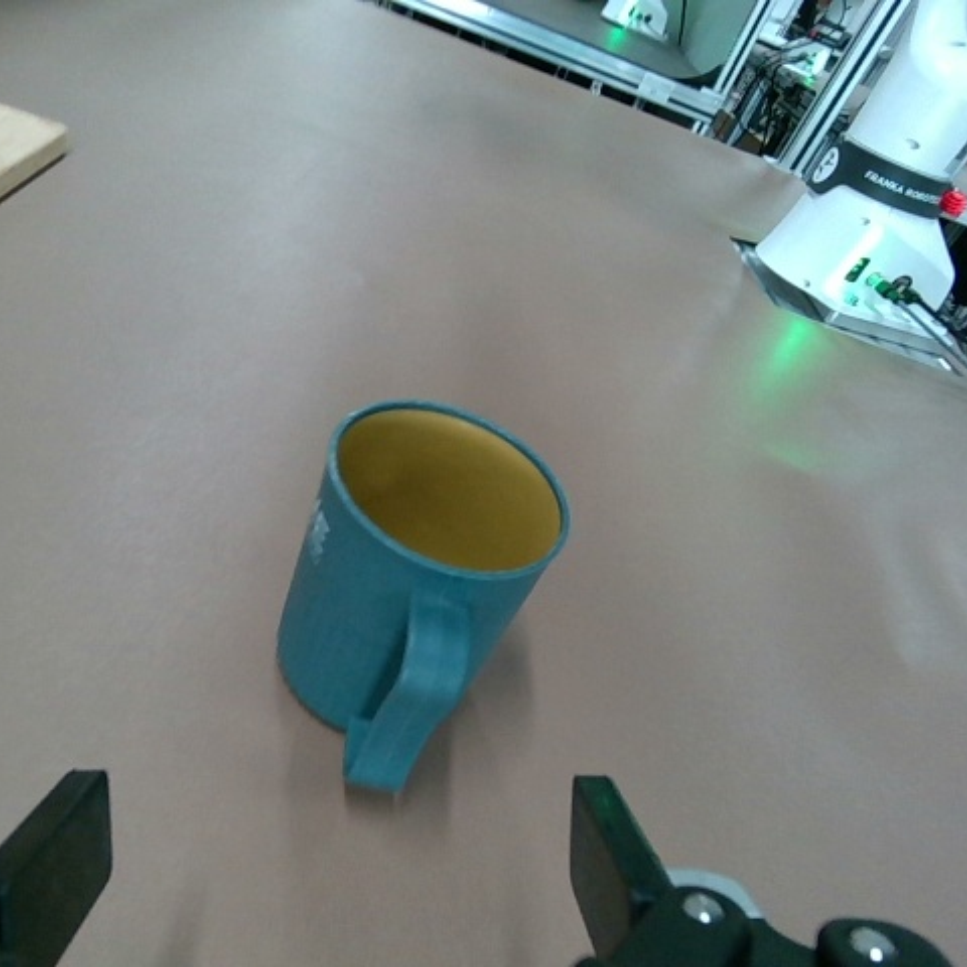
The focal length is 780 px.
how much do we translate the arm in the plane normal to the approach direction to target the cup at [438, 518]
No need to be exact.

Right 3 centimetres and up 4 centimetres.

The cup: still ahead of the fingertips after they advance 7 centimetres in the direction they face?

Yes.

